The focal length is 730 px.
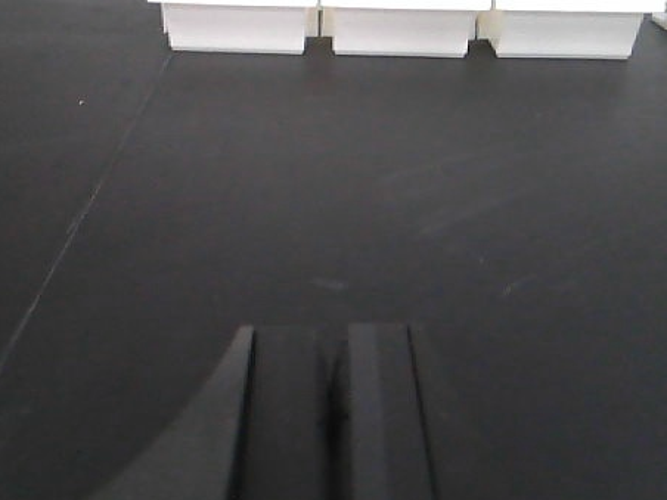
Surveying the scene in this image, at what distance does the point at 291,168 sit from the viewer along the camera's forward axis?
492 mm

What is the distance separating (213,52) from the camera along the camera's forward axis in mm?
683

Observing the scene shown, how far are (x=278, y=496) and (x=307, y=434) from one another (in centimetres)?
1.0

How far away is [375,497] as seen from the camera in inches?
3.03

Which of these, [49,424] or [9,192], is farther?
[9,192]

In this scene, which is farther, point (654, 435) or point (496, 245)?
point (496, 245)

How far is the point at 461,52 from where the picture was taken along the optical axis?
2.251 feet

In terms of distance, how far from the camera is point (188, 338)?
350 millimetres

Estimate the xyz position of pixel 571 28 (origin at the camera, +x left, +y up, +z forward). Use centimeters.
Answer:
(-22.4, 20.8, 67.0)

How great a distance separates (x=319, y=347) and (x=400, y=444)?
24mm

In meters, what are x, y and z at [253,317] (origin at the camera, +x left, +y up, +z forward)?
(0.040, -0.033, 0.363)

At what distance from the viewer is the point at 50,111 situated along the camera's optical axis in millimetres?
561

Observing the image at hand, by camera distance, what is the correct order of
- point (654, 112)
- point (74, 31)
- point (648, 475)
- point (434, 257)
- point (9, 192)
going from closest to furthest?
point (648, 475), point (434, 257), point (9, 192), point (654, 112), point (74, 31)

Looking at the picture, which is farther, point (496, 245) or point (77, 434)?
point (496, 245)

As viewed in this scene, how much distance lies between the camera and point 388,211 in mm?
450

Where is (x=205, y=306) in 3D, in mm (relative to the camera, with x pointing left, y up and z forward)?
(64, -28, 370)

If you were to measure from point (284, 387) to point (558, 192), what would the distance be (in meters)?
0.412

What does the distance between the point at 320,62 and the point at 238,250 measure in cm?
31.4

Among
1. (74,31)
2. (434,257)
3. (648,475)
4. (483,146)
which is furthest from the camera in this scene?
(74,31)

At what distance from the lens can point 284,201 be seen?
457 millimetres

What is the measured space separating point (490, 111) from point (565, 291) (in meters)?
0.240

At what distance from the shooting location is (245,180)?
0.478m

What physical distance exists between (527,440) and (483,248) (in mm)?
139
